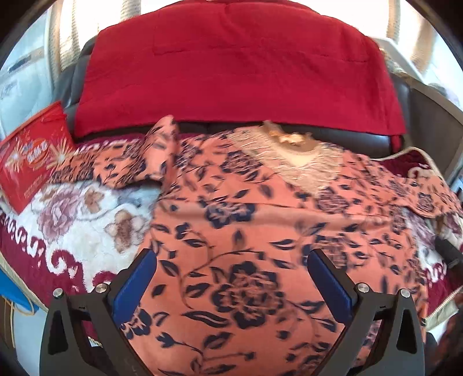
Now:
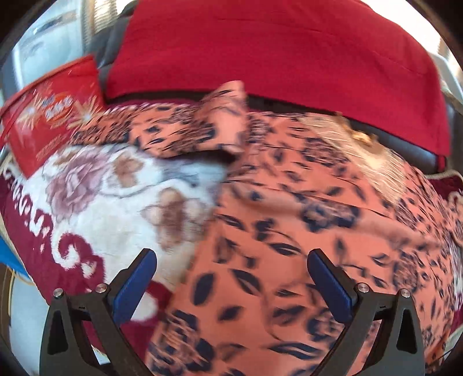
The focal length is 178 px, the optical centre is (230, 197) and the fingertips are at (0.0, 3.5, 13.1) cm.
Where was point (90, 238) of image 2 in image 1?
[72, 251]
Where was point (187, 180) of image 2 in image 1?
[134, 203]
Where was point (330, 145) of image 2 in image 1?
[247, 155]
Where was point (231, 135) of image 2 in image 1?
[157, 165]
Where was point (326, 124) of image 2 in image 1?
[250, 136]
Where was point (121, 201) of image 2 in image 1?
[91, 223]
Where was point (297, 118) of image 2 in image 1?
[226, 135]
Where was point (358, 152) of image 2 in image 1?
[280, 154]
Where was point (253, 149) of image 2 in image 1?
[180, 172]
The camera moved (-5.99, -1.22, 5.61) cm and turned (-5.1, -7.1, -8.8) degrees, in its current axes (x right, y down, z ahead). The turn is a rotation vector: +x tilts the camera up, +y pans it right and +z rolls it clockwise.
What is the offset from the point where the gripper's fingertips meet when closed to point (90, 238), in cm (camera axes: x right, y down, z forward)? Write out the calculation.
Match in image 1: (72, 251)
Lens distortion: too large to triangulate
Depth ≈ 13.9 cm
Right of the camera ≈ -14.6 cm
Down from the camera ≈ 4.4 cm
From the fingertips = (right, down, depth) - fingertips = (-14.6, 4.4, 13.9) - (0.0, 3.5, 13.1) = (-14.6, 0.9, 0.8) cm
Would closing now pinch that exact spot? no
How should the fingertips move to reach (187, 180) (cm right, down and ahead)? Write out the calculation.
Match in image 1: (134, 203)
Lens distortion: too large to triangulate
Depth ≈ 20.5 cm
Right of the camera ≈ -5.1 cm
Down from the camera ≈ -2.0 cm
From the fingertips = (right, down, depth) - fingertips = (-5.1, -2.0, 20.5) - (0.0, 3.5, 13.1) = (-5.1, -5.5, 7.4) cm
Would closing now pinch that exact spot? no
